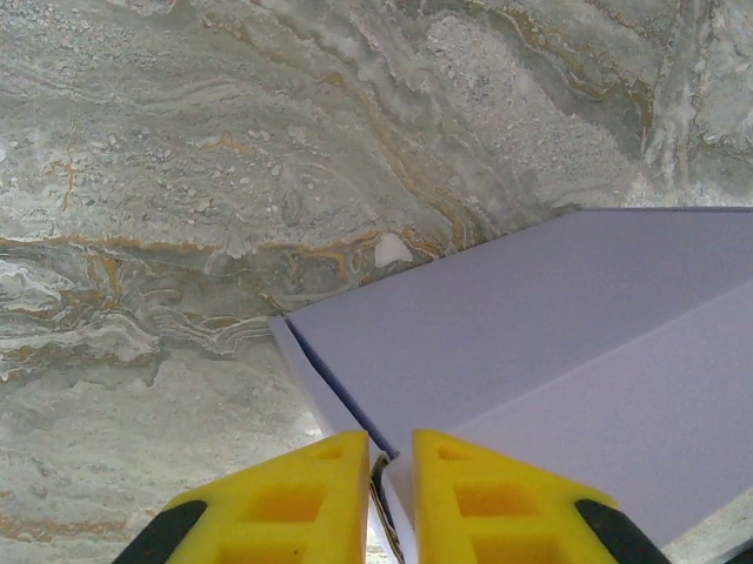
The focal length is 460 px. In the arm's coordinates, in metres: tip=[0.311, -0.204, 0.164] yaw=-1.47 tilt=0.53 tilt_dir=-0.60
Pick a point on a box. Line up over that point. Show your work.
Box: pixel (553, 341)
Where the gripper would land: (345, 408)
Offset right in the image ≈ 0.058 m
Offset up in the image ≈ 0.016 m
Image right, in the arm's axes = (cos(yaw), sin(yaw)) = (cos(-1.47), sin(-1.47)) = (0.101, -0.995)
Image up, in the arm's axes = (-sin(yaw), cos(yaw)) = (0.995, 0.101)
Move = offset right * image right + offset up * image up = 0.058 * (0.101, -0.995) + 0.016 * (0.995, 0.101) = (0.022, -0.056) m
Target = tip + move = (0.311, -0.204) + (0.022, -0.056) = (0.333, -0.260) m
Length of the move = sqrt(0.022^2 + (-0.056)^2) = 0.060 m
Already lined up (within 0.02 m)? 0.060 >= 0.02, so no
